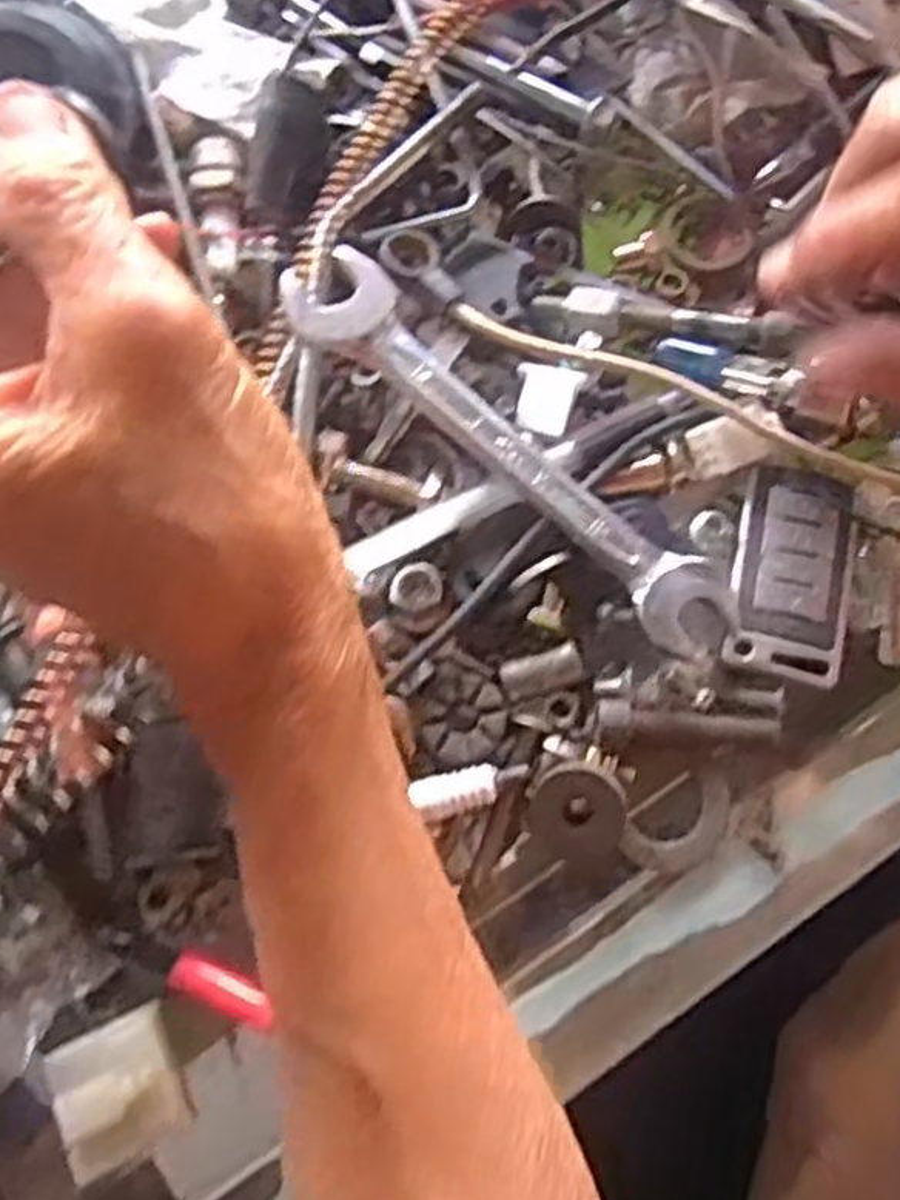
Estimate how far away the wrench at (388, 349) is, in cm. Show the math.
Edge pixels: (295, 267), (722, 653)
Physical span parallel to the image plane ≈ 15.3 cm
Span in the image = √((722 - 295)² + (653 - 267)²) = 576 px
Focal length ≈ 1070 px
Distance from the camera = focal length · physical span / span in the image = 1070 · 15.3 / 576 = 28.4 cm
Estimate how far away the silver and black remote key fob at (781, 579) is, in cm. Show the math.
Edge pixels: (800, 470), (781, 680)
Physical span parallel to the image plane ≈ 5.7 cm
Span in the image = √((800 - 781)² + (680 - 470)²) = 211 px
Distance from the camera = focal length · physical span / span in the image = 1070 · 5.7 / 211 = 28.9 cm
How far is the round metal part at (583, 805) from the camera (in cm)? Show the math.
Edge pixels: (576, 757), (576, 865)
Physical span parallel to the image plane ≈ 2.7 cm
Span in the image = 865 - 757 = 108 px
Distance from the camera = focal length · physical span / span in the image = 1070 · 2.7 / 108 = 26.8 cm
